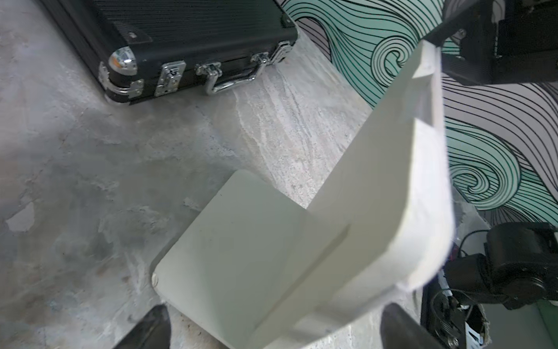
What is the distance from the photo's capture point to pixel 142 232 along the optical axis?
0.224 metres

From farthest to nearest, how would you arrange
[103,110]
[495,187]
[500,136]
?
1. [495,187]
2. [500,136]
3. [103,110]

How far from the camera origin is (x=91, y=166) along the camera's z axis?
8.77 inches

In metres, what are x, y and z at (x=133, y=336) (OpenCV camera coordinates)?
(-0.043, 0.044, 0.079)

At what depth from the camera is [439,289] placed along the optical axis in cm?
40.1

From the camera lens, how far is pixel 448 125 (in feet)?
1.985

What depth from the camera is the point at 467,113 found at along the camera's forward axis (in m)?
0.576

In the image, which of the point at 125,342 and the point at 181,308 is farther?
the point at 181,308

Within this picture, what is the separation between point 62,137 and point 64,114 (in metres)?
0.022

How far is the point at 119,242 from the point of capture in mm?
211

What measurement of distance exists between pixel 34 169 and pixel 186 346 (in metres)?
0.173

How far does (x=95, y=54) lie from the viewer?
22.4 centimetres

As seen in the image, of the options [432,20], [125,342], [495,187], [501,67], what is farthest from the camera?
[495,187]

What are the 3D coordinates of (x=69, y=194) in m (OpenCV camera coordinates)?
(-0.165, 0.014, 0.206)

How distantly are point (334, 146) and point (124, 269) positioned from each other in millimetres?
334

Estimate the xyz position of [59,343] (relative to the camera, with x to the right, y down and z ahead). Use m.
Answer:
(-0.141, 0.101, 0.170)

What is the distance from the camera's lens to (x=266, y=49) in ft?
1.181

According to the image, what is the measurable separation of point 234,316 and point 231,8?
32.9cm

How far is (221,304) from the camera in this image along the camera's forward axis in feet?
0.761

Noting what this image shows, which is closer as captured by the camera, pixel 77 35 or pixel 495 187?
pixel 77 35

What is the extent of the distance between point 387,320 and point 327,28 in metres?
0.634

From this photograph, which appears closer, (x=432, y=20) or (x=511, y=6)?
(x=511, y=6)

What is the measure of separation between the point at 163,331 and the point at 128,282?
0.140m
